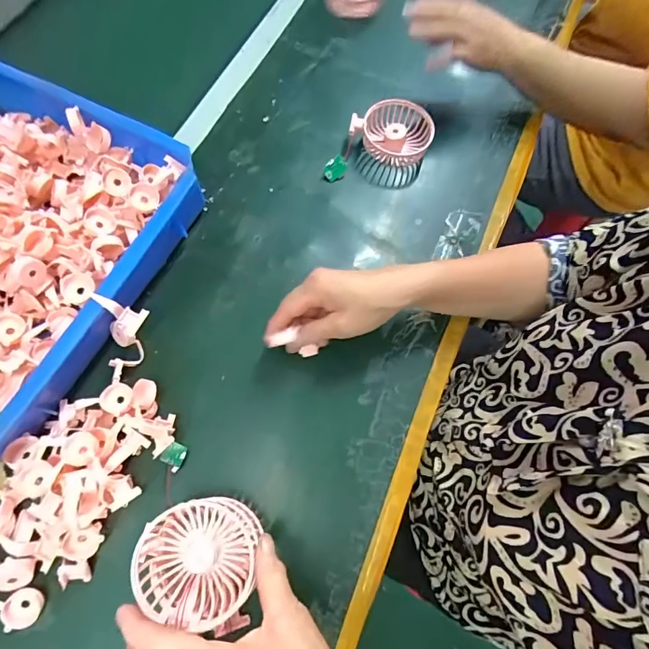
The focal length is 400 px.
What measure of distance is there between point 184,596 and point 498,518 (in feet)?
0.82

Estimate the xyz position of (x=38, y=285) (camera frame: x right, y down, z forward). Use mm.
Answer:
(-283, -38, 400)

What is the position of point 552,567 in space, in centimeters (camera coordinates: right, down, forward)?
(13.4, 14.3, 23.8)

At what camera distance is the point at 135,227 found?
1.370 ft

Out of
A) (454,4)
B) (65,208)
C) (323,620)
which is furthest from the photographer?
(454,4)

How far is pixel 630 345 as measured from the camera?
0.836 feet

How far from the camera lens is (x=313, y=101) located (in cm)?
56.2

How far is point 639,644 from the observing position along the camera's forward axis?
0.20 m

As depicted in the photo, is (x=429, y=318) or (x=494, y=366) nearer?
(x=494, y=366)

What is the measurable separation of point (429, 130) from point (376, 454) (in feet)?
1.34

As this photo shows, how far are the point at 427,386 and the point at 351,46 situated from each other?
0.49m

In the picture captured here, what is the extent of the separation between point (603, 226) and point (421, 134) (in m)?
0.26

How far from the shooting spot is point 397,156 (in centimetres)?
50.6

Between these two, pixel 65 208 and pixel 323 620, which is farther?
pixel 65 208

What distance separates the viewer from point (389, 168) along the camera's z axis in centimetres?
53.3

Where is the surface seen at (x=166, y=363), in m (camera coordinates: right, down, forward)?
(-0.170, 0.042, 0.436)

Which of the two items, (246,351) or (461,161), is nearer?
(246,351)

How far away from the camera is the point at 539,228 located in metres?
0.86

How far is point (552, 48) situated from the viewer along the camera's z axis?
20.19 inches

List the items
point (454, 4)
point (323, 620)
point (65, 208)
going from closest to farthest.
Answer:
point (323, 620)
point (65, 208)
point (454, 4)

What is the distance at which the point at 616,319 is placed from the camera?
28.0 centimetres

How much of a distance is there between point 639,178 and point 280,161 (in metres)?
0.57

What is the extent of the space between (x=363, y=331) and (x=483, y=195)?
282mm
